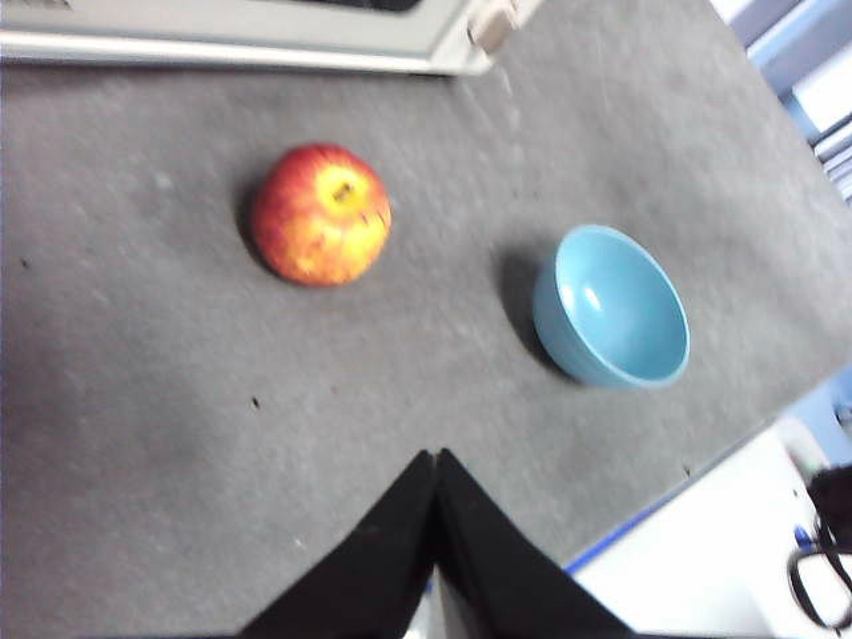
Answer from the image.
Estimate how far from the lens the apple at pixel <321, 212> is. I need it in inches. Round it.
about 12 inches
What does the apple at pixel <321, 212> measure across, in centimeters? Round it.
about 7 centimeters
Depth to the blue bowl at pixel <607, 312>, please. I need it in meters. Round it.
about 0.48 meters
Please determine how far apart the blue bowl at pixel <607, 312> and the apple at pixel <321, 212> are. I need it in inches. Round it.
about 10 inches
